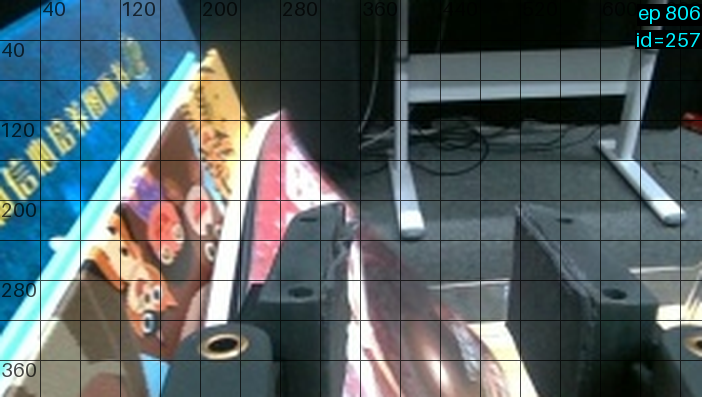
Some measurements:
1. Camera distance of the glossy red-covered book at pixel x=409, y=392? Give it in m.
About 0.19 metres
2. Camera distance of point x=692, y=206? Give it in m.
About 1.70 metres
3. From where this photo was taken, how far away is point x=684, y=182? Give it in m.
About 1.82 metres
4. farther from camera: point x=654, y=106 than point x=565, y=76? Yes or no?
Yes
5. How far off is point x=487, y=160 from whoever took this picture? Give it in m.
About 1.98 metres
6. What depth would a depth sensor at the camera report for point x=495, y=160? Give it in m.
About 1.97 metres
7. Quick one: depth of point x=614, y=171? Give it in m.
About 1.88 metres
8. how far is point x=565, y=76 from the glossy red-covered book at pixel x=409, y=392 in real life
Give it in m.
About 1.78 metres
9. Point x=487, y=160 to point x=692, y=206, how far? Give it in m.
About 0.64 metres
